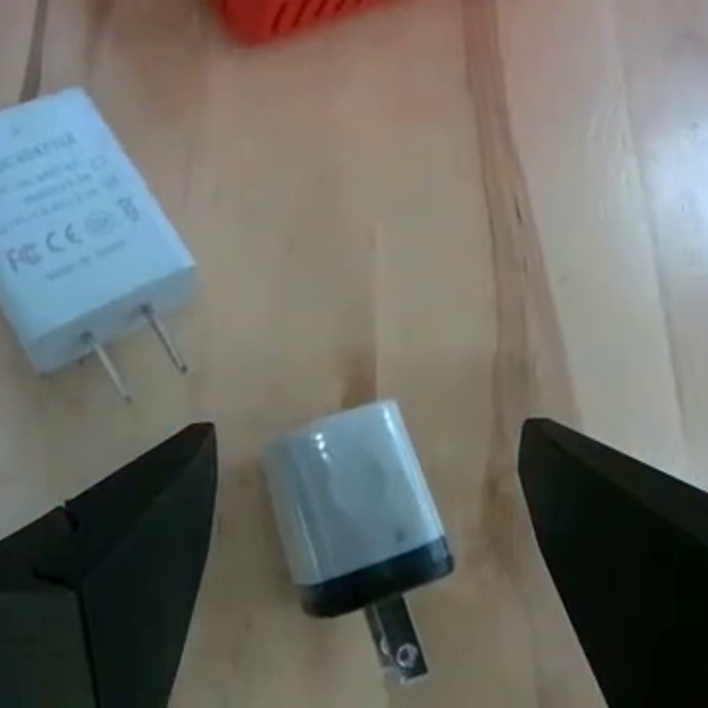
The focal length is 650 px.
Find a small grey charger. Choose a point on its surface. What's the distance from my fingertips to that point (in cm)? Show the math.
Where the fingertips would meet: pixel (389, 461), depth ≈ 10.9 cm
Small grey charger: pixel (356, 505), depth ≈ 12.3 cm
Forward = object depth − fingertip depth = 12.3 − 10.9 = 1.4 cm
Right of the fingertips ≈ -0.5 cm
Down from the fingertips ≈ 1.1 cm
Distance = √(forward² + right² + down²) = √(1.4² + (-0.5)² + 1.1²) = 1.8 cm
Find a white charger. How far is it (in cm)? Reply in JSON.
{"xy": [58, 222], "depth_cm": 12.3}
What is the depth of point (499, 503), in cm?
16.6
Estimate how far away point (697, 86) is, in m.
0.223
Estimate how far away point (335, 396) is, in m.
0.153
